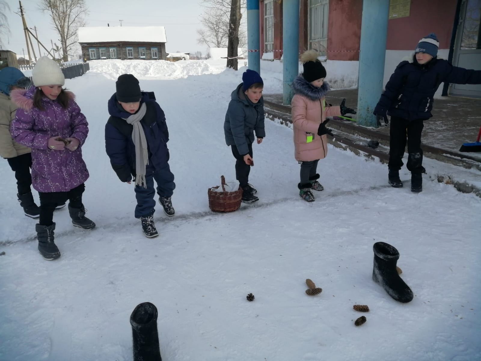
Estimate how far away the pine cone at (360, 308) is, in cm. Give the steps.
Edge pixels: (352, 307), (369, 309)
Actual size ~ 11.3 cm
Size in pixels = sqrt((369 - 352)**2 + (309 - 307)**2) = 17 px
Focal length ~ 350 px
Depth = focal length * actual size / size in pixels = 350 * 11.3 / 17 = 232.6 cm
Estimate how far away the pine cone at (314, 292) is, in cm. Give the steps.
Edge pixels: (305, 292), (322, 290)
Actual size ~ 12.4 cm
Size in pixels = sqrt((322 - 305)**2 + (292 - 290)**2) = 17 px
Depth = focal length * actual size / size in pixels = 350 * 12.4 / 17 = 255.3 cm
